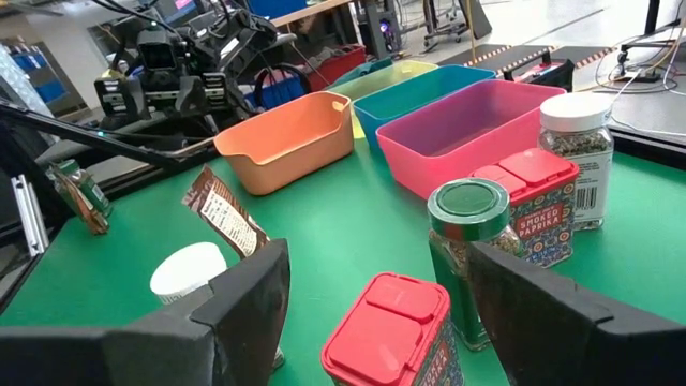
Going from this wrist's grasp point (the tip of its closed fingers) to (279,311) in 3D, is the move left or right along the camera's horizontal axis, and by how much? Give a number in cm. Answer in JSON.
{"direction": "left", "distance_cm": 2.9}

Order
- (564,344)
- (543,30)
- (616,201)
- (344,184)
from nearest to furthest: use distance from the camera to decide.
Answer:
(564,344) → (616,201) → (344,184) → (543,30)

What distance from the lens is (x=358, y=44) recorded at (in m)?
3.193

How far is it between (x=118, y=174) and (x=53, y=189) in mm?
160

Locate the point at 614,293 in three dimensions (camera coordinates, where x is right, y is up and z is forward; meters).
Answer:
(0.190, -0.070, 0.243)

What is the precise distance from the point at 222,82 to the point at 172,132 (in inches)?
23.36

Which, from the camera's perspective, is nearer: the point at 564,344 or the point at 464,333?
the point at 564,344

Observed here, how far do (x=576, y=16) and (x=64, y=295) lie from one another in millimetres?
5565

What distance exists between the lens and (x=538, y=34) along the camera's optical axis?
417.4 centimetres

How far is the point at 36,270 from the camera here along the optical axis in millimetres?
534

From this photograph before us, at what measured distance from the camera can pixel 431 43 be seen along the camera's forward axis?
5.469 metres

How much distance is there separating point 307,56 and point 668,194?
306.0cm

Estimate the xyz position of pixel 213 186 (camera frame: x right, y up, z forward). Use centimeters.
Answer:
(-12.5, 0.9, 31.8)

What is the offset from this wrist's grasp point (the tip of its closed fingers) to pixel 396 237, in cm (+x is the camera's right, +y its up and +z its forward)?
(3.9, -2.6, 25.2)

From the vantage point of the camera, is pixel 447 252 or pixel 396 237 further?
pixel 396 237

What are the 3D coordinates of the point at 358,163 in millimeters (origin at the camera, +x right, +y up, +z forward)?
(15, 49, 526)

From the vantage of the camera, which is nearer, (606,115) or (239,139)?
(606,115)

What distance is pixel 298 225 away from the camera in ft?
1.412

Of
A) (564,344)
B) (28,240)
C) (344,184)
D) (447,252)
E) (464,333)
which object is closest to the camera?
(564,344)

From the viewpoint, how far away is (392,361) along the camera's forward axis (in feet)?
0.507

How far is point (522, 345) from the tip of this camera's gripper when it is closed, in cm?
4.6

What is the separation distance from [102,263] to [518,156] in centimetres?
55.3

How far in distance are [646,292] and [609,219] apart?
8.2cm

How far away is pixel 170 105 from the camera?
0.541 m

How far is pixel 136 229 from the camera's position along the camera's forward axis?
55.5cm

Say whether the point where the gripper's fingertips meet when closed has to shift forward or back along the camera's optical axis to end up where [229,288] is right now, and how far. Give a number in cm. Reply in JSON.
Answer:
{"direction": "back", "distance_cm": 3.8}

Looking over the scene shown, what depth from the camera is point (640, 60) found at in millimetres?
2728
